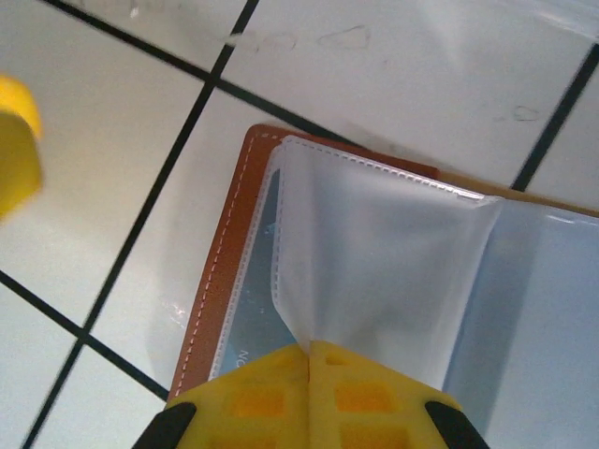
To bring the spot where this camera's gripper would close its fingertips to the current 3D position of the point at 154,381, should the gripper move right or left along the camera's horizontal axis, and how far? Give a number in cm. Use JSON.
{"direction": "left", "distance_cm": 5.0}

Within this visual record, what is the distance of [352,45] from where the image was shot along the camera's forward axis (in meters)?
0.113

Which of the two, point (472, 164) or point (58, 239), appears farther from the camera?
point (58, 239)

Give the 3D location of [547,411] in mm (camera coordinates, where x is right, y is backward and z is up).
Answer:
(62, -91, -46)

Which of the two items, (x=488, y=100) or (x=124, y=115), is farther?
(x=124, y=115)

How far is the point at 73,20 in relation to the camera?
0.135 meters

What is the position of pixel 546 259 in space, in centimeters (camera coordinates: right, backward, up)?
(6.4, -9.5, -0.8)

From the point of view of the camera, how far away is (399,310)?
0.339 feet

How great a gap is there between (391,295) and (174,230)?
0.073 m

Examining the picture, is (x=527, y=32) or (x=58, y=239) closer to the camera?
(x=527, y=32)

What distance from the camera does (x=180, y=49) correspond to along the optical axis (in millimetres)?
125

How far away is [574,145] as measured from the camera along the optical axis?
0.100 m

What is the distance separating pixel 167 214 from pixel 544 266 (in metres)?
0.113

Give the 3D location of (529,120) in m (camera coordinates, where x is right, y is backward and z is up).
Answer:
(0.064, -0.102, 0.030)

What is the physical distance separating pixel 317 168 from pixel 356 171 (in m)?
0.012

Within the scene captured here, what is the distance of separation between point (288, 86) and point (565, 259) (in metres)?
0.092

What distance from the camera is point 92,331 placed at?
0.422ft

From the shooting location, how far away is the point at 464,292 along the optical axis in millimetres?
99

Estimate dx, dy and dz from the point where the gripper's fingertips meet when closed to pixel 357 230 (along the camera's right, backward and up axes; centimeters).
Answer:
(1.5, -1.5, 3.4)

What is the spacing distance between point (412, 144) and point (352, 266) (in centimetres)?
4.0

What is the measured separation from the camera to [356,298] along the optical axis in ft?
0.350

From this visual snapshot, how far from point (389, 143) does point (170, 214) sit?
0.074 metres

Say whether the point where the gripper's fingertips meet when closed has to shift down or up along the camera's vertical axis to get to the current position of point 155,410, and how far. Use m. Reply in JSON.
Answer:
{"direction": "down", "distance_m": 0.026}

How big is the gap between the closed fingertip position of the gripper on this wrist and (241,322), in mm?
30

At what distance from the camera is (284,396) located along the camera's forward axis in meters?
0.068
